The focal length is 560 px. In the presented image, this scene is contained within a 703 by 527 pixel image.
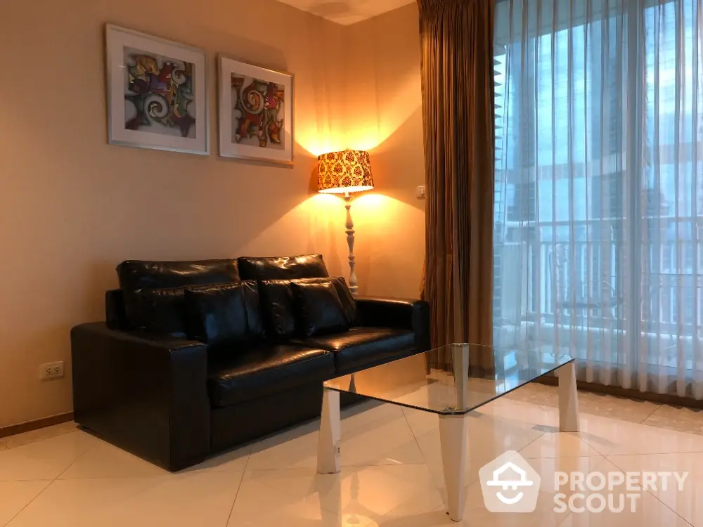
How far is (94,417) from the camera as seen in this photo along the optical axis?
2828 millimetres

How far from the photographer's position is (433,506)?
206 centimetres

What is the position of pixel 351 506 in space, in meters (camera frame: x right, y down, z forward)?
(0.00, 0.90, 2.07)

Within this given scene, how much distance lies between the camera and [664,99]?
3.17 metres

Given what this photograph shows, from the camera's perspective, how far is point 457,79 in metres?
3.95

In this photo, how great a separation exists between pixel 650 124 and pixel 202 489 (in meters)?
3.04

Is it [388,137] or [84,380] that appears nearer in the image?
[84,380]

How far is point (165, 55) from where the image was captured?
3.50 metres

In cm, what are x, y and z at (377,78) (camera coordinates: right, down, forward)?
(21, -153, 462)

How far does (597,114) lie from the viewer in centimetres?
342

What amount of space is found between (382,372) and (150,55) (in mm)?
2406

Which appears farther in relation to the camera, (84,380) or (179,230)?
(179,230)

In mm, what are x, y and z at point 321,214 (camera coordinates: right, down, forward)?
(-245, -401, 4582)

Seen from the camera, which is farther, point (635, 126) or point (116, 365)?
point (635, 126)

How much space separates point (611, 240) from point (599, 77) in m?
0.99

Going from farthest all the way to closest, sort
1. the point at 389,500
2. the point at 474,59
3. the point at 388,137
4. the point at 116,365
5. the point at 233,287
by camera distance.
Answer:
1. the point at 388,137
2. the point at 474,59
3. the point at 233,287
4. the point at 116,365
5. the point at 389,500

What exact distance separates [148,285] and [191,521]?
4.70ft

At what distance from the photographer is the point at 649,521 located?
6.35 ft

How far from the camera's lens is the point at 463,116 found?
3936mm

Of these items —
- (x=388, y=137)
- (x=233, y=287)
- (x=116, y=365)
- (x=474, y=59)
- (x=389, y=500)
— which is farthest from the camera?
(x=388, y=137)

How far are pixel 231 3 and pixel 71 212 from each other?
6.13ft

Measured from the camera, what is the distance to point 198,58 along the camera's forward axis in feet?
12.1

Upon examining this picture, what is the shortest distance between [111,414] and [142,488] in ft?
1.92
